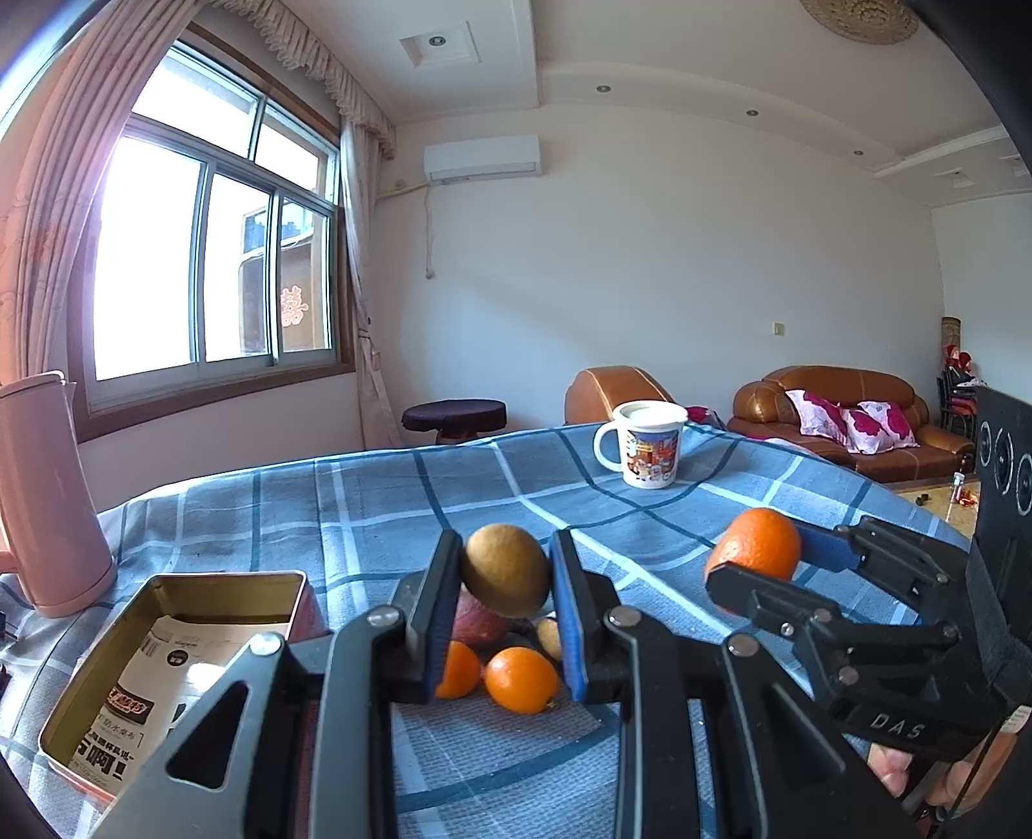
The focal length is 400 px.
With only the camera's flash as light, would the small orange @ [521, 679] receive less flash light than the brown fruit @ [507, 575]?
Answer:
Yes
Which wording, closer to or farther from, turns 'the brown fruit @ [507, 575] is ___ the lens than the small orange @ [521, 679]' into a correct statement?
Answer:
Closer to
